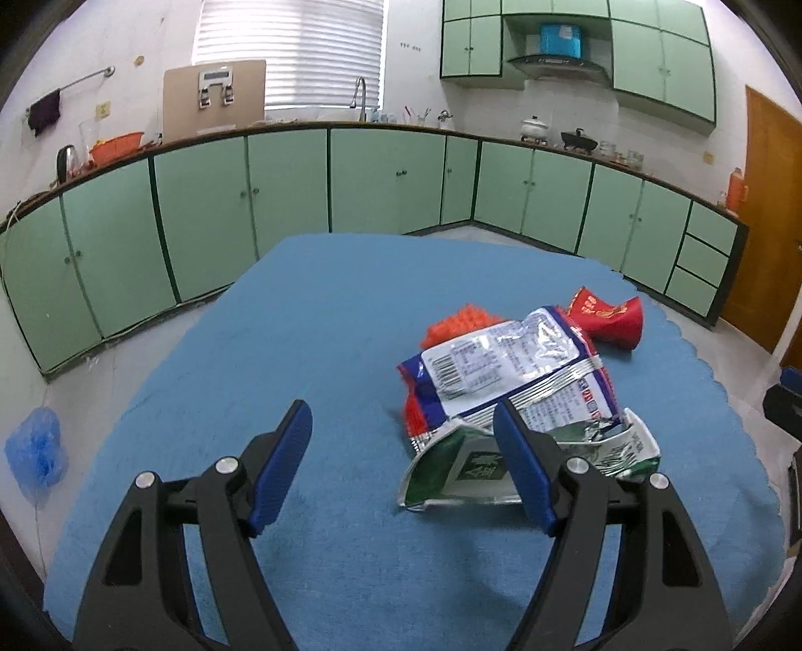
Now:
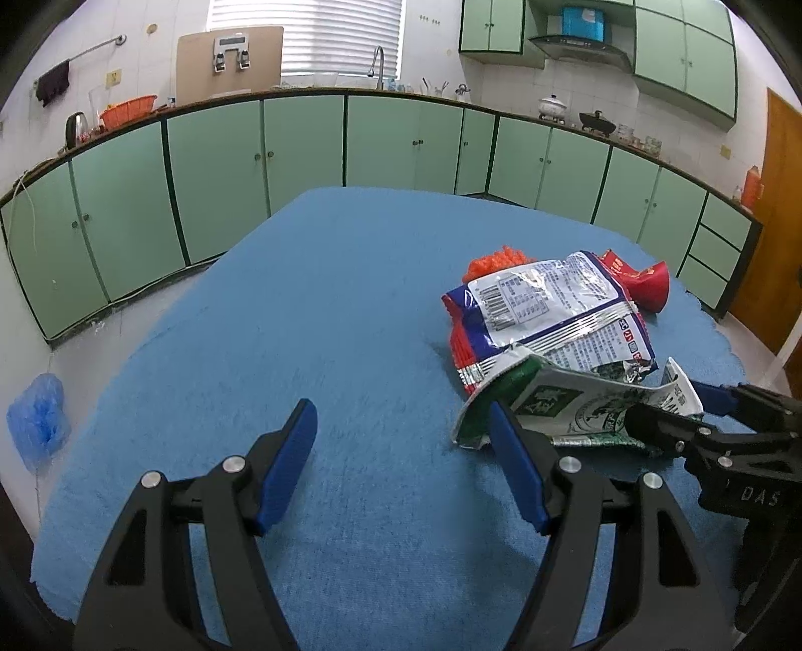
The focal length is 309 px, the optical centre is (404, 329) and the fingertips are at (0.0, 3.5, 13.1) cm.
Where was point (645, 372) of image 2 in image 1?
[607, 427]
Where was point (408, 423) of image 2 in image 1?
[363, 488]
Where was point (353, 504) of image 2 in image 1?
[312, 561]
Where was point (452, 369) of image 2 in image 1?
[406, 437]
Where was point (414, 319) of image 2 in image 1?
[374, 383]
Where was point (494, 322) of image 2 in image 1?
[446, 392]
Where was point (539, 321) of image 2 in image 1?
[491, 389]
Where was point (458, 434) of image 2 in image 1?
[406, 498]
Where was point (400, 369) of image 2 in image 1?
[358, 436]
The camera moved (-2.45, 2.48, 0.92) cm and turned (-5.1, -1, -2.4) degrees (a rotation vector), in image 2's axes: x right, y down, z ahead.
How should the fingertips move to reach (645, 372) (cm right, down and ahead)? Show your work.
Match in image 1: (607, 427)
Lens distortion: too large to triangulate
Depth ~ 14.1 cm
Right of the camera ~ 14.4 cm
Down from the camera ~ 2.6 cm
Offset = (right, down, depth) - fingertips = (14.4, 2.6, 14.1) - (0.0, 3.5, 13.1) = (14.4, -0.9, 1.0) cm
Would the fingertips close on that exact spot? no
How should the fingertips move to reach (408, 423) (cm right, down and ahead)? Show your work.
Match in image 1: (363, 488)
Lens distortion: too large to triangulate
Depth ~ 14.5 cm
Right of the camera ~ 0.2 cm
Down from the camera ~ 4.6 cm
Offset = (right, down, depth) - fingertips = (0.2, 4.6, 14.5) - (0.0, 3.5, 13.1) = (0.2, 1.1, 1.4) cm
Would the fingertips close on that exact spot? maybe
